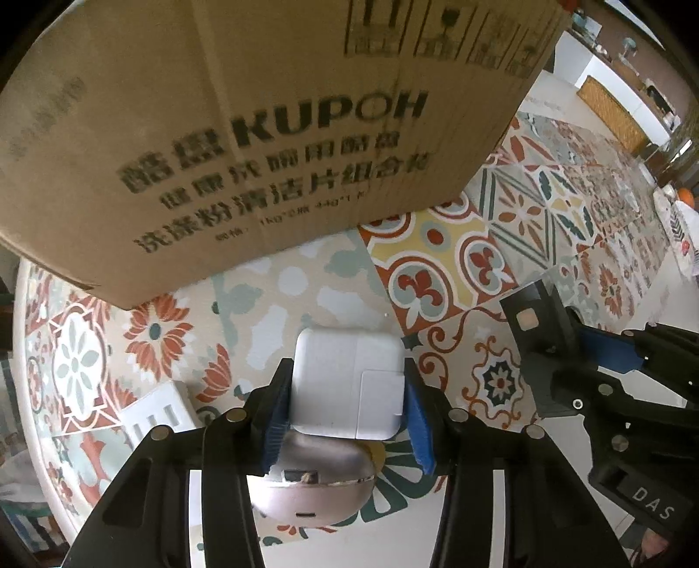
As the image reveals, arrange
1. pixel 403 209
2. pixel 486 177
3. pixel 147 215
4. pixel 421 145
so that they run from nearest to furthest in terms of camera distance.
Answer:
1. pixel 147 215
2. pixel 421 145
3. pixel 403 209
4. pixel 486 177

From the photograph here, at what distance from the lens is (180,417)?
0.338 feet

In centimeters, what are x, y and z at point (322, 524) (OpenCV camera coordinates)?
(-1.1, 10.1, 8.8)

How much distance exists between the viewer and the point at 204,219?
0.302 feet

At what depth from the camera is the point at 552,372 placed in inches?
3.47

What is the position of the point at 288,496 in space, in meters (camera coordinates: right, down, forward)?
(-0.024, 0.080, 0.085)

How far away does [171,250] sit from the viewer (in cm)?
9.9

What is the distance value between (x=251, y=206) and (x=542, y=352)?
14.1 cm

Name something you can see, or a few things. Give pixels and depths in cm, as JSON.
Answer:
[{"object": "rounded case", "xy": [315, 485], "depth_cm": 8.6}, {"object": "white charger", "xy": [347, 385], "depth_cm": 9.7}]

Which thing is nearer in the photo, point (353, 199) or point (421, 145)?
point (421, 145)

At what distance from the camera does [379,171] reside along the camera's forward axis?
10.7 cm

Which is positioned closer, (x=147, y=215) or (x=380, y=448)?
(x=147, y=215)

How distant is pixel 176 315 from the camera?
0.13 metres

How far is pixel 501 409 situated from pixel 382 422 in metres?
0.09

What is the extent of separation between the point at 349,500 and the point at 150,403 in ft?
0.35

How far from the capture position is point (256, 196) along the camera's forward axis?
9.4 cm

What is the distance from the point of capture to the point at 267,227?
0.12 meters

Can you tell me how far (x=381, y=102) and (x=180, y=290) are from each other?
14.2cm
